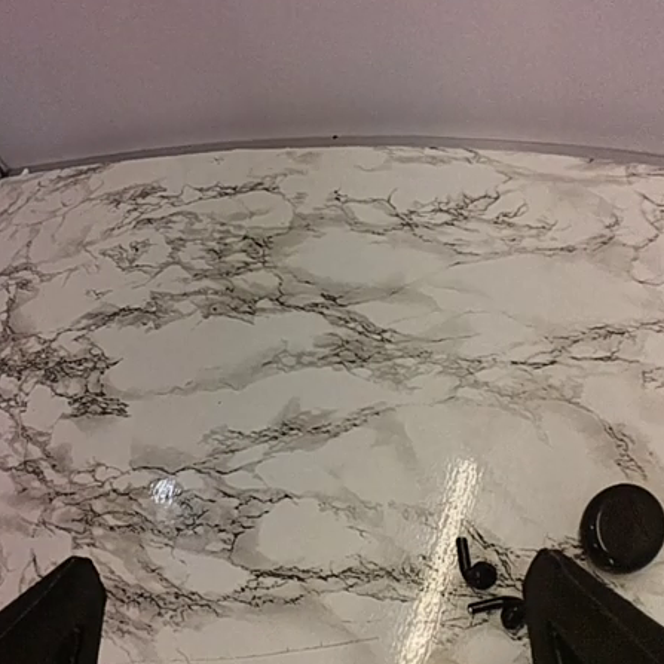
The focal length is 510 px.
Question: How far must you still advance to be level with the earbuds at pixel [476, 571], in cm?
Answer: 10.0 centimeters.

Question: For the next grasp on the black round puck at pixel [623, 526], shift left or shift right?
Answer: Right.

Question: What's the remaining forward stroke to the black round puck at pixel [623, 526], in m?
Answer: 0.090 meters.

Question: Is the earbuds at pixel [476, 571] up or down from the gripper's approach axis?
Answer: Down.

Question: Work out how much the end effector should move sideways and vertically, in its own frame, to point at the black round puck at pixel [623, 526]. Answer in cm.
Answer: Right: 16.1 centimeters and down: 9.9 centimeters.

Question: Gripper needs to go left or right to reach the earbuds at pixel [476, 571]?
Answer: Right.

